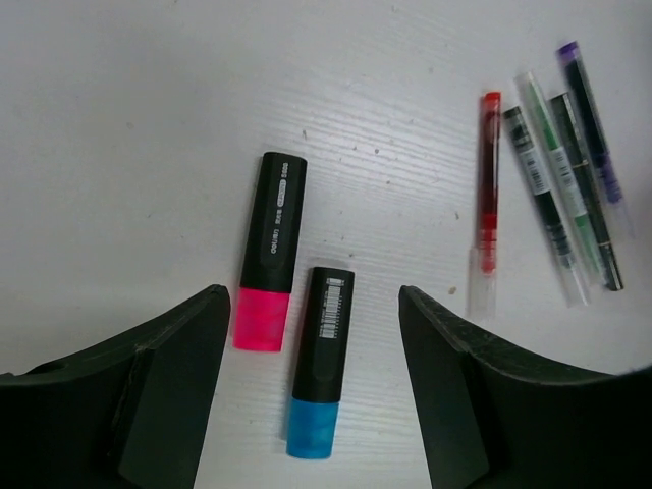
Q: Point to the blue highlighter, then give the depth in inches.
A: (319,362), 8 inches
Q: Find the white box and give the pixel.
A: Can't see any white box
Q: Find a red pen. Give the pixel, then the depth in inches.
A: (489,183), 10 inches
